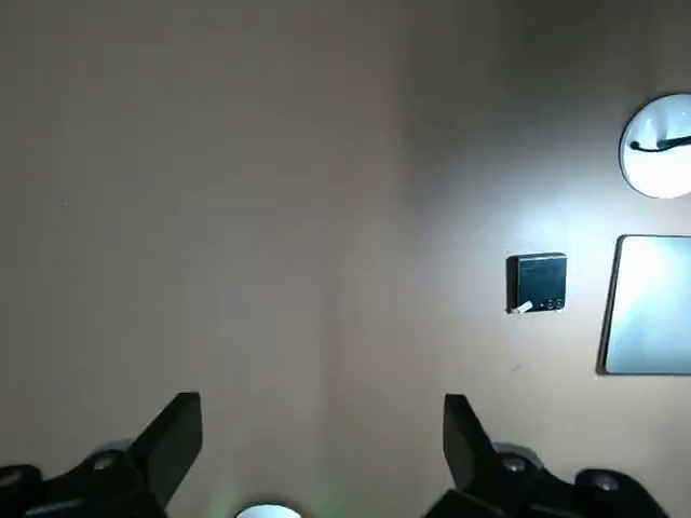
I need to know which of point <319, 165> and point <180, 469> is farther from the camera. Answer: point <319, 165>
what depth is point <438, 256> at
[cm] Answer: 61.0
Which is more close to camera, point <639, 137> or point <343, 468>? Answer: point <639, 137>
